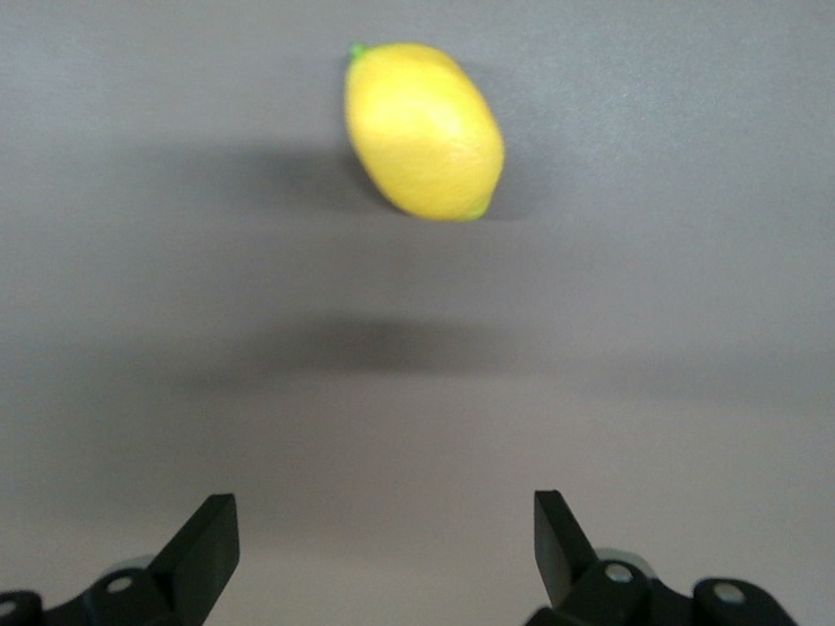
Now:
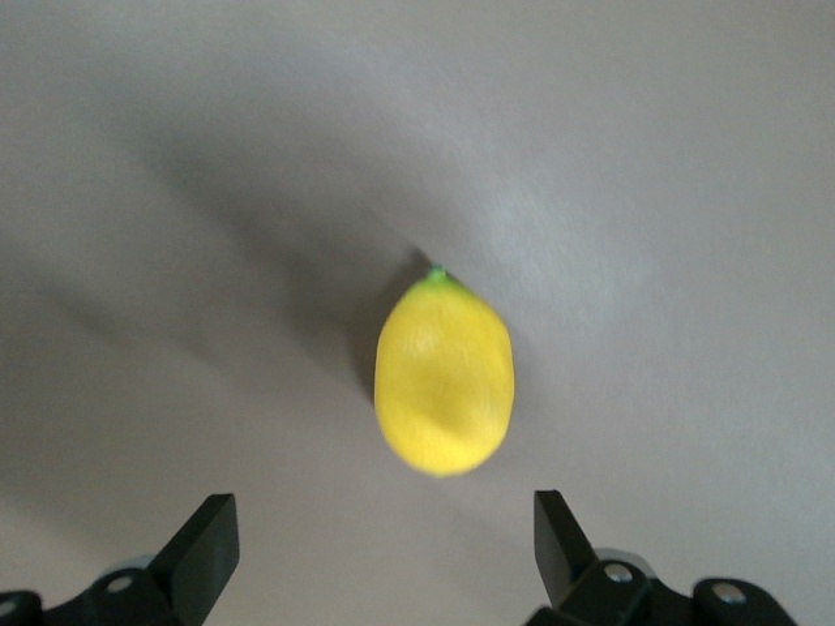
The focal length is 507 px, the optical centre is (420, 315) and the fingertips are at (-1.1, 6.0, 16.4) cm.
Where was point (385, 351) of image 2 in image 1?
[355, 136]
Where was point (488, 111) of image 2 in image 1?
out of view
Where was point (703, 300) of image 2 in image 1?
out of view
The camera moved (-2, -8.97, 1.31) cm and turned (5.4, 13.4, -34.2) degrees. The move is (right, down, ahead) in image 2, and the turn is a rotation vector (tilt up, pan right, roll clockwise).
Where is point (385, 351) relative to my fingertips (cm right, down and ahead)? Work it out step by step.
Match in image 1: (355, 136)
Lens distortion: small
With the camera's turn undone = (355, 136) rotated by (-5.4, -13.4, 34.2) degrees = (341, 141)
Disparity in y = 141 - 351 = -210 px
Pixels from centre = 141 - 315 = -174 px
Depth = (focal length · move down - pixels from centre · move ahead) / disparity = (507 · (-8.97) - (-174) · 1.31) / (-210) = (-4547.79 - (-227.94)) / (-210) = -4319.85 / (-210) = 20.6 cm
Right of the camera = (x - centre x) · depth / focal length = (385 - 420) · 20.6 / 507 = -1.4 cm
Down from the camera = (y - centre y) · depth / focal length = (351 - 315) · 20.6 / 507 = 1.5 cm
From the fingertips = (right, down, depth) - fingertips = (-1.4, 1.5, 20.6) - (-1.1, 6.0, 16.4) = (-0.3, -4.5, 4.2) cm
Between the fingers? no
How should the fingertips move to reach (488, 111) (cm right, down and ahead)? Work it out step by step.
Match in image 1: out of view, so can't triangulate
Depth by eye ≈ 22.4 cm
Right of the camera = (x - centre x) · depth / focal length = (488 - 420) · 22.4 / 507 = 3.0 cm
Down from the camera = (y - centre y) · depth / focal length = (111 - 315) · 22.4 / 507 = -9.0 cm
From the fingertips = (right, down, depth) - fingertips = (3.0, -9.0, 22.4) - (-1.1, 6.0, 16.4) = (4.1, -15.0, 6.0) cm
Between the fingers? no
